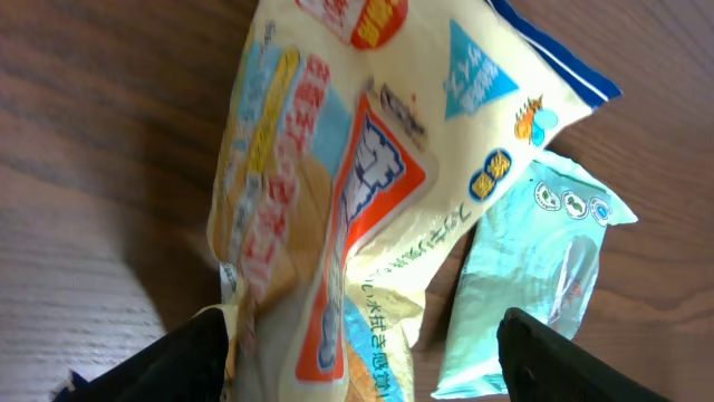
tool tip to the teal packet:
98 mm.
